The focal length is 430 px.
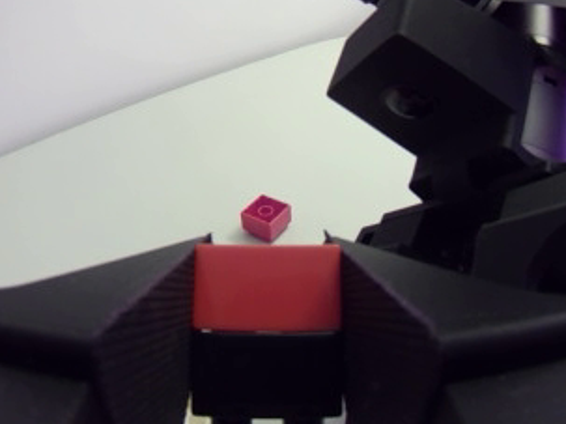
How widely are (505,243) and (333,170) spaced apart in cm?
35.8

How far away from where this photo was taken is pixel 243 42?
0.708 meters

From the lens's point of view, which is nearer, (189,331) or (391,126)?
(189,331)

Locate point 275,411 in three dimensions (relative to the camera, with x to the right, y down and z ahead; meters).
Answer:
(-0.001, 0.050, 0.098)

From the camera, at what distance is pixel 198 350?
0.095 metres

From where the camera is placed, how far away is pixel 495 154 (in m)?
0.106

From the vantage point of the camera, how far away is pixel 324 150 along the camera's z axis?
47.5cm

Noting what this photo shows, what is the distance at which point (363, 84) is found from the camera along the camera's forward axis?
0.396 feet

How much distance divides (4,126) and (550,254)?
0.638m

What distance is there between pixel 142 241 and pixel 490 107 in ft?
1.079

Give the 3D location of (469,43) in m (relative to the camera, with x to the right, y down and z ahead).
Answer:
(0.054, -0.045, 0.105)

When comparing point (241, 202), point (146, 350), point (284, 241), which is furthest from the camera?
point (241, 202)

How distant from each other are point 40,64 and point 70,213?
25.5 cm

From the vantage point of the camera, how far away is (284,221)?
1.211ft

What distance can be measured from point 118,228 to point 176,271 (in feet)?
1.099

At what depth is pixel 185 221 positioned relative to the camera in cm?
39.3

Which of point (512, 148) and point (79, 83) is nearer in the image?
point (512, 148)

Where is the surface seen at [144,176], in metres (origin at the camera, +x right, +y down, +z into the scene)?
(-0.153, -0.036, 0.453)

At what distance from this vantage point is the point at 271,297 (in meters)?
0.091

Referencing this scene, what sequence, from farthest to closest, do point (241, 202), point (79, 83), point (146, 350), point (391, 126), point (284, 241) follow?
point (79, 83) > point (241, 202) > point (284, 241) > point (391, 126) > point (146, 350)

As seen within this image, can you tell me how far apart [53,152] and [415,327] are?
22.39 inches

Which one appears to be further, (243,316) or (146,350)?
(243,316)

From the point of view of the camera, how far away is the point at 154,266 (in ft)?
0.258
